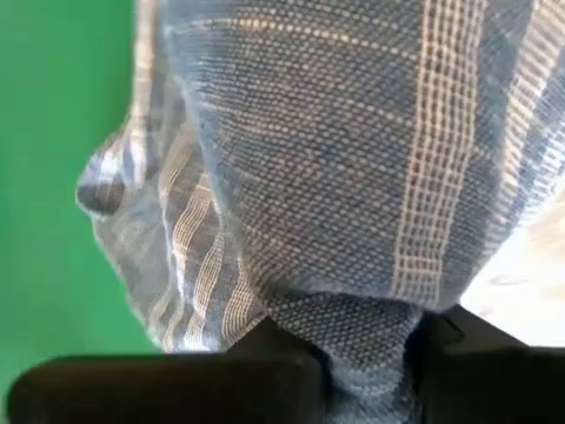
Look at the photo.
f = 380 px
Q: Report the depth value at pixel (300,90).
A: Around 6.5 cm
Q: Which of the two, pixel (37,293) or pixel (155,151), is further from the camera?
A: Pixel (37,293)
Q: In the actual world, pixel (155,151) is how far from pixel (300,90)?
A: Around 17.0 cm
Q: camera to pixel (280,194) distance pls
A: Around 6.8 cm
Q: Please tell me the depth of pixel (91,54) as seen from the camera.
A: Around 25.5 cm
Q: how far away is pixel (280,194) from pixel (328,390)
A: Around 3.6 cm
